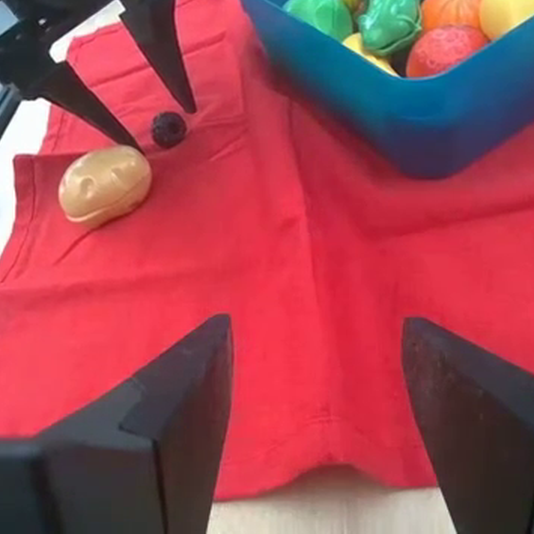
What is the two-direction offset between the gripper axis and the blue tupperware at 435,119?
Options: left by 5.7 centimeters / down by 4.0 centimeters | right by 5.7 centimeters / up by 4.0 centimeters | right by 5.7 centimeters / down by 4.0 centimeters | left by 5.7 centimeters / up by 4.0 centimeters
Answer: right by 5.7 centimeters / up by 4.0 centimeters
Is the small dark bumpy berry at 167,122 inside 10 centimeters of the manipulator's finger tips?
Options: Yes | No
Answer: No
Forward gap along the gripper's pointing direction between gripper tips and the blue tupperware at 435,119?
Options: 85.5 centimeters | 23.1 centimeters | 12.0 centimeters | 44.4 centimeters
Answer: 12.0 centimeters
